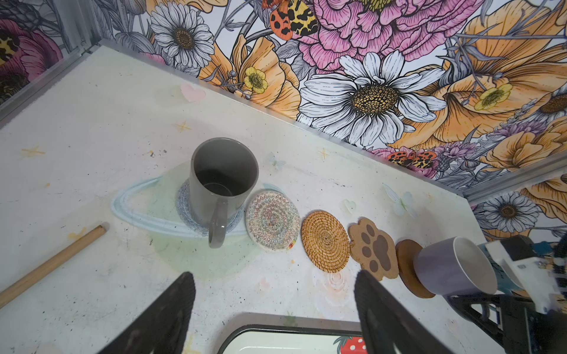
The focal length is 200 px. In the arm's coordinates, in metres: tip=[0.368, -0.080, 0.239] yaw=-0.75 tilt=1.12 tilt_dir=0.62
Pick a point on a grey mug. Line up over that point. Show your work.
Grey mug: at (219, 198)
Where the gripper would land: (209, 309)
Gap right in the picture ≈ -0.021 m (measured parallel to the ground, though from here the point appears right of the landing spot)
Gap up in the picture ≈ 0.091 m
Picture right, in the arm's axes = (cos(yaw), sin(yaw)) = (cos(-0.75), sin(-0.75)) = (0.732, -0.682)
Picture up, in the arm's axes = (-sin(yaw), cos(yaw)) = (0.682, 0.732)
Move = gap right × picture right + gap up × picture up = -0.021 × (0.732, -0.682) + 0.091 × (0.682, 0.732) = (0.047, 0.081) m
Goal = tip + move = (0.368, -0.080) + (0.047, 0.081) = (0.415, 0.001) m
Distance to move = √(0.047² + 0.081²) = 0.094 m
Lined up to begin with (within 0.02 m)? 0.094 ≥ 0.02, so no
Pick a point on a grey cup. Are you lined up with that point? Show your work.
Grey cup: at (451, 264)
Where the gripper would land: (209, 309)
Gap right in the picture ≈ 0.383 m
Gap up in the picture ≈ 0.057 m
Picture right, in the arm's axes = (cos(yaw), sin(yaw)) = (cos(-0.75), sin(-0.75)) = (0.732, -0.682)
Picture up, in the arm's axes = (-sin(yaw), cos(yaw)) = (0.682, 0.732)
Move = gap right × picture right + gap up × picture up = 0.383 × (0.732, -0.682) + 0.057 × (0.682, 0.732) = (0.319, -0.219) m
Goal = tip + move = (0.368, -0.080) + (0.319, -0.219) = (0.687, -0.299) m
Distance to move = √(0.319² + (-0.219)²) = 0.387 m
Lined up (within 0.02 m)? 0.387 ≥ 0.02, so no
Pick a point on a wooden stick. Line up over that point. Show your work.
Wooden stick: at (63, 256)
Where the gripper would land: (209, 309)
Gap right in the picture ≈ -0.170 m
Gap up in the picture ≈ 0.048 m
Picture right, in the arm's axes = (cos(yaw), sin(yaw)) = (cos(-0.75), sin(-0.75)) = (0.732, -0.682)
Picture up, in the arm's axes = (-sin(yaw), cos(yaw)) = (0.682, 0.732)
Move = gap right × picture right + gap up × picture up = -0.170 × (0.732, -0.682) + 0.048 × (0.682, 0.732) = (-0.092, 0.151) m
Goal = tip + move = (0.368, -0.080) + (-0.092, 0.151) = (0.276, 0.071) m
Distance to move = √((-0.092)² + 0.151²) = 0.177 m
Lined up to begin with (within 0.02 m)? 0.177 ≥ 0.02, so no
